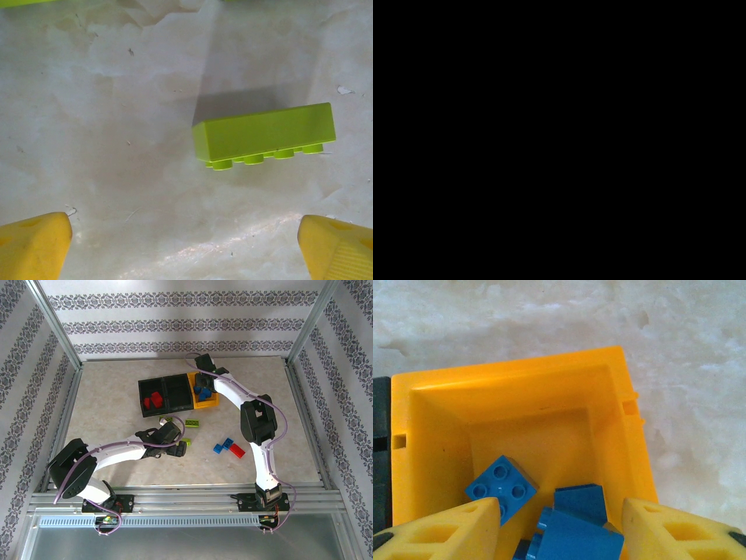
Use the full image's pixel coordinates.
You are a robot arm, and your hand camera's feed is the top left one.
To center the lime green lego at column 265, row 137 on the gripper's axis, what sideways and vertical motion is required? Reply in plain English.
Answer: 4cm to the right and 3cm up, then it's aligned.
